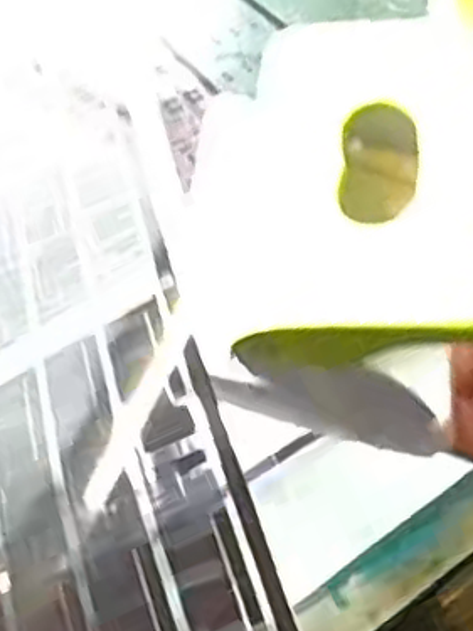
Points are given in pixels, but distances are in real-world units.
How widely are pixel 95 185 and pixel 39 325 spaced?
0.151 feet

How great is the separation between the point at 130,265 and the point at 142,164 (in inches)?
1.36

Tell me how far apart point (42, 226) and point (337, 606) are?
0.152 m

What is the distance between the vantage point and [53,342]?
27.0 centimetres

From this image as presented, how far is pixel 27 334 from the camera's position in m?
0.276

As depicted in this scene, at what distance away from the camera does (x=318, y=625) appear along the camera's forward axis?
315mm

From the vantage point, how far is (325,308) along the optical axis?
0.235 meters

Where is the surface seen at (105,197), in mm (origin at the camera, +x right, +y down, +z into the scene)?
(-37, -33, 287)

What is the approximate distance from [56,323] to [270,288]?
0.063 meters

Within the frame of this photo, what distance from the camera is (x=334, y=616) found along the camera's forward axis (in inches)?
12.47

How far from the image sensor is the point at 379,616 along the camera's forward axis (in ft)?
1.036

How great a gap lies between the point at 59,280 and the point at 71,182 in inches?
1.38

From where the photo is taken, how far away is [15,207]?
1.008 feet

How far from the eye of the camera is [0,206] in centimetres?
31.1

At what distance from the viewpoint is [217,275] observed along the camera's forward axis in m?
0.254

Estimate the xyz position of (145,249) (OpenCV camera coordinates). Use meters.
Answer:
(-0.024, -0.018, 0.269)

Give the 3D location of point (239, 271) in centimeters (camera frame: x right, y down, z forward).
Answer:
(0.1, -1.1, 25.1)
